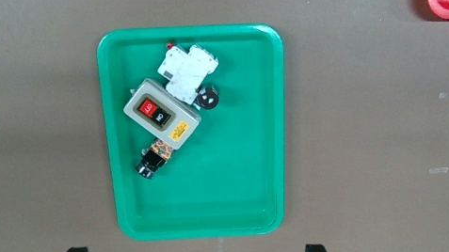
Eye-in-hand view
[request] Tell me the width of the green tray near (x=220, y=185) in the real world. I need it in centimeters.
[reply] ~26.2 centimeters
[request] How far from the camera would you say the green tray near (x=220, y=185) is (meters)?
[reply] ~0.599 meters
